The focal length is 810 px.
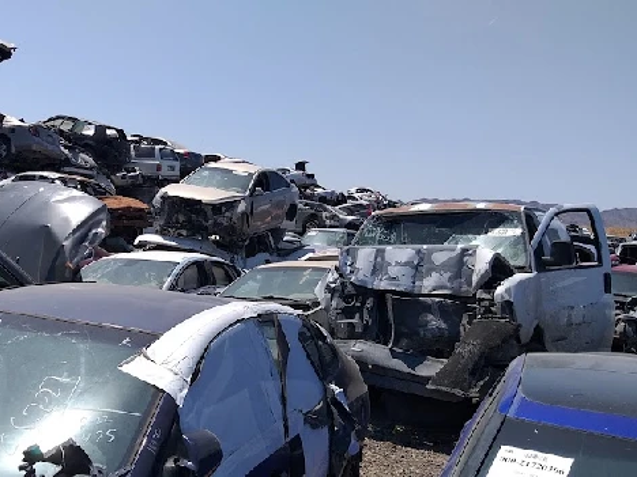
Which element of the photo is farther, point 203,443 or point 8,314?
point 8,314

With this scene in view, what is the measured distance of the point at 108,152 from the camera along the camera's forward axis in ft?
73.0

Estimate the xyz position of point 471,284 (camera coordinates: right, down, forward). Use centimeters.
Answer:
(136, 41, 733)

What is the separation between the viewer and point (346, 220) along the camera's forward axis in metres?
26.1

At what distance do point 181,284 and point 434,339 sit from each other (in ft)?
11.9

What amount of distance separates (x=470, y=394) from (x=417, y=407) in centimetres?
92

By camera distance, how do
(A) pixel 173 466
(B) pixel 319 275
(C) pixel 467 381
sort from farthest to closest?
(B) pixel 319 275
(C) pixel 467 381
(A) pixel 173 466

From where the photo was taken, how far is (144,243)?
13.2 metres

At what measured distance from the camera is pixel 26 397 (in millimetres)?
2917

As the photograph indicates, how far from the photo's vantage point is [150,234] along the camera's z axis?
14356 mm

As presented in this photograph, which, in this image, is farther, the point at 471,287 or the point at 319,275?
the point at 319,275

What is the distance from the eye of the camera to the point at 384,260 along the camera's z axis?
7891mm

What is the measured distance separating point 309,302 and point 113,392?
253 inches

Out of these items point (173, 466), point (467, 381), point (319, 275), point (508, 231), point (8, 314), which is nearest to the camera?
point (173, 466)

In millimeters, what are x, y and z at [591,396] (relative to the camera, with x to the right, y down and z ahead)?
(1006, 583, 3066)

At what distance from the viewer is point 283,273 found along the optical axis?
10265 mm

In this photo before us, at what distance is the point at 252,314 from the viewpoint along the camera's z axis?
368 centimetres

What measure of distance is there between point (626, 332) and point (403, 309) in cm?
417

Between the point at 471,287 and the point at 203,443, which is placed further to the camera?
the point at 471,287

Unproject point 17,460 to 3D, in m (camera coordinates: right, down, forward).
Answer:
(-1.00, 0.73, 2.64)

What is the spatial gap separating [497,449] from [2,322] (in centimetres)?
203

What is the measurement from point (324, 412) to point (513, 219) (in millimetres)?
4547

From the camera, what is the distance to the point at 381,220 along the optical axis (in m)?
8.76
